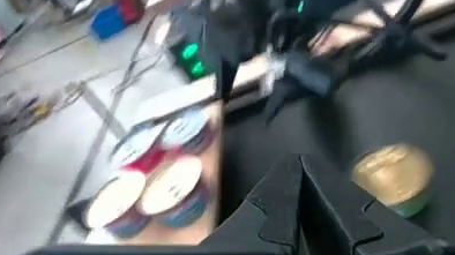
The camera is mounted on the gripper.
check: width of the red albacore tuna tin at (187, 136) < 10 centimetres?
yep

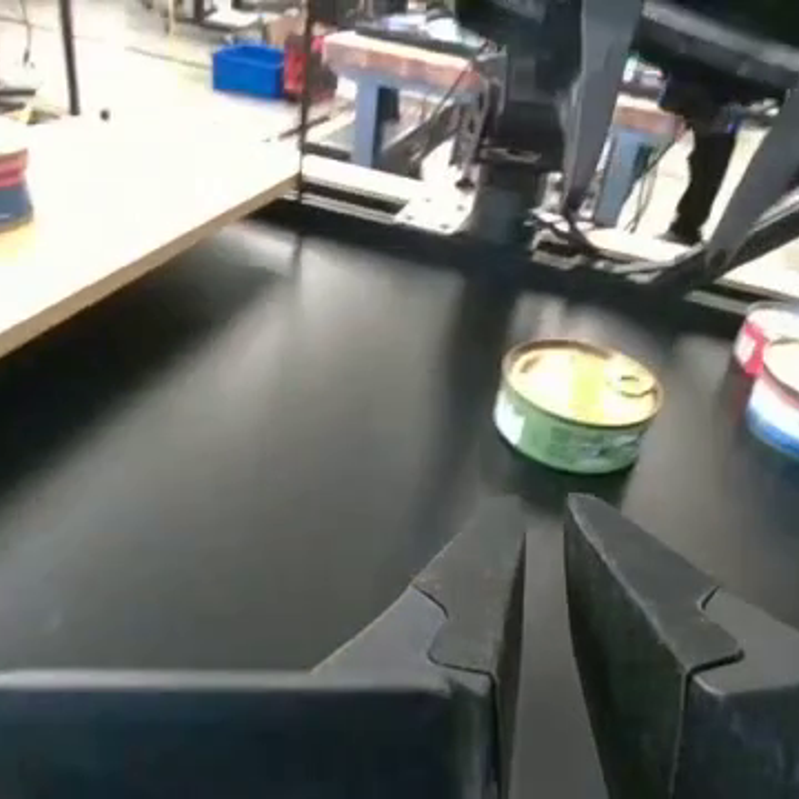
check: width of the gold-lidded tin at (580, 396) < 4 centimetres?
nope

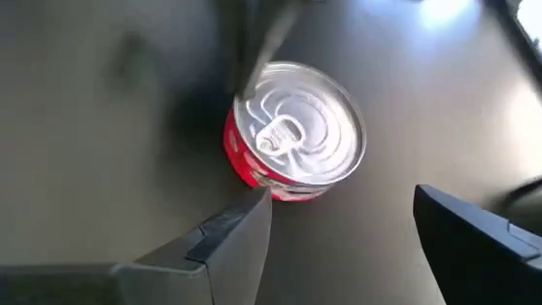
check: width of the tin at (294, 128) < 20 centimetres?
yep

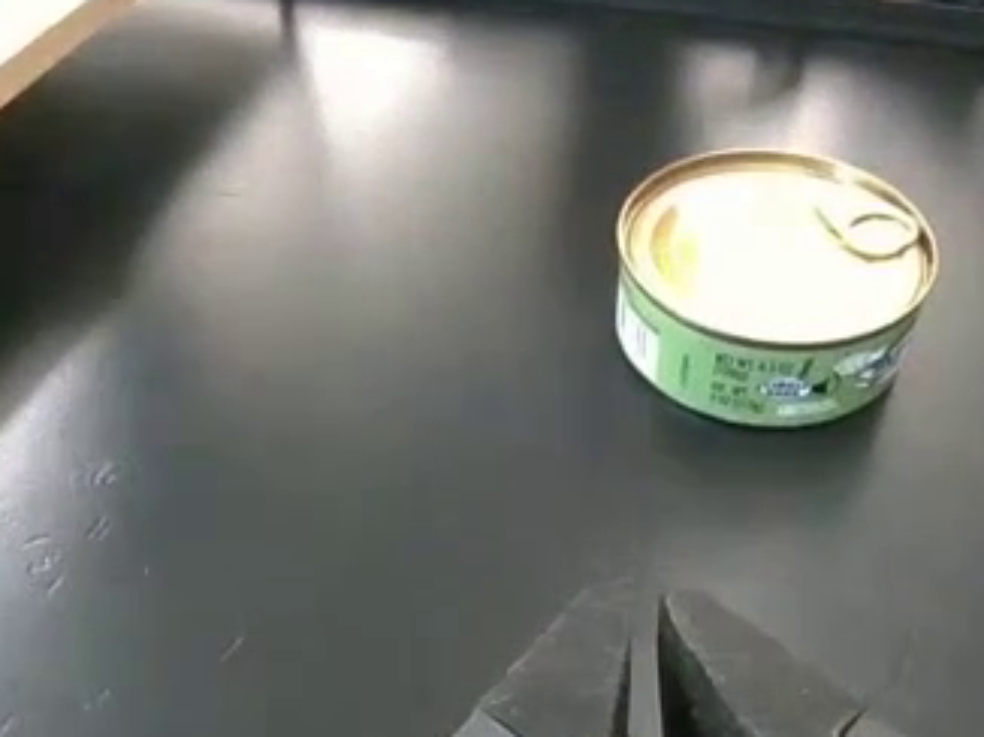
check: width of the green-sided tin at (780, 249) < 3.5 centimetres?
nope

